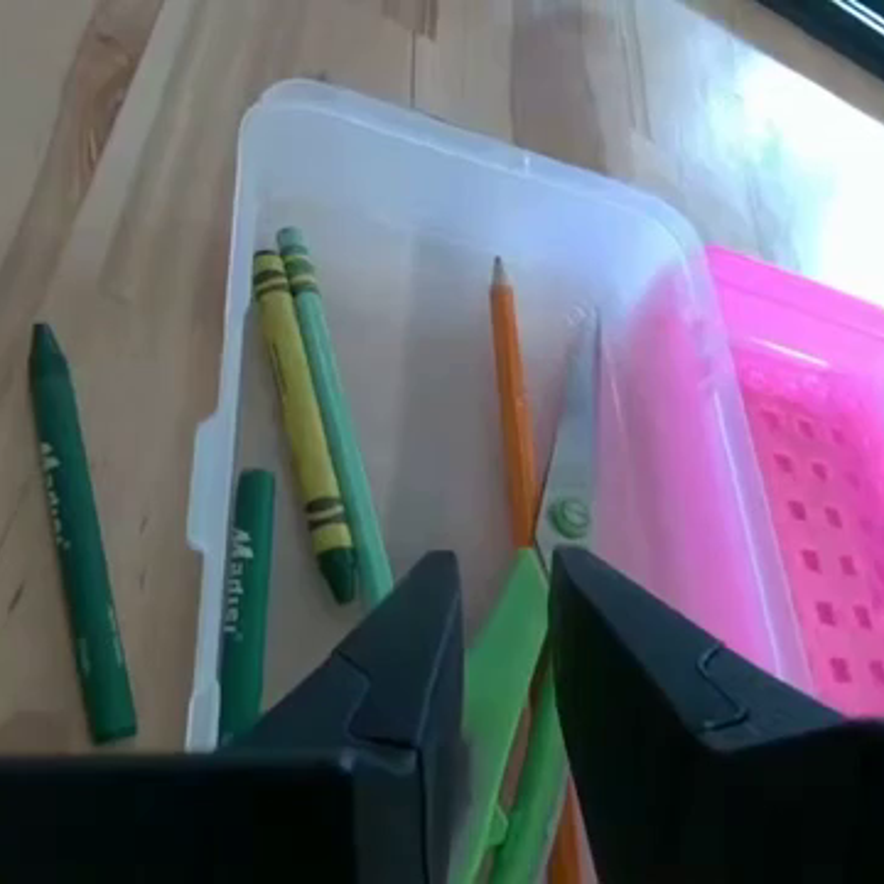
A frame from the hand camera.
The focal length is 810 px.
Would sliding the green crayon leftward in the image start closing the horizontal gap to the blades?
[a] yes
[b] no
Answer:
[b]
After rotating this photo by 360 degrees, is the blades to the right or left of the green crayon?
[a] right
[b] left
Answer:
[a]
